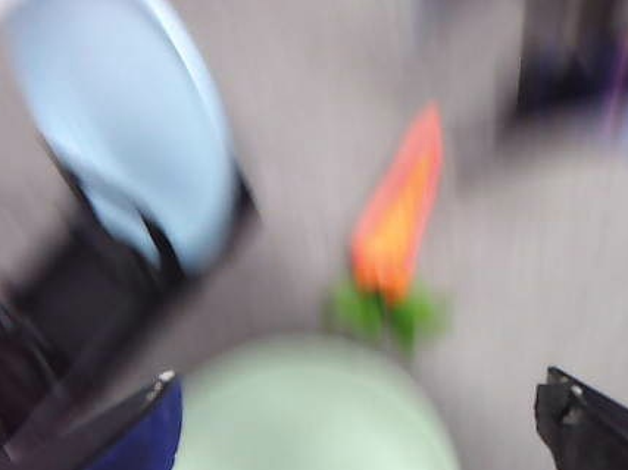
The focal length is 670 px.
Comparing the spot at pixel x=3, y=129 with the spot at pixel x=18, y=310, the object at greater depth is the spot at pixel x=3, y=129.
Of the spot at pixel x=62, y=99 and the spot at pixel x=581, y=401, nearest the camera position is the spot at pixel x=581, y=401.
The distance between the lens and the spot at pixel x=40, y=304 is 50.6 cm.
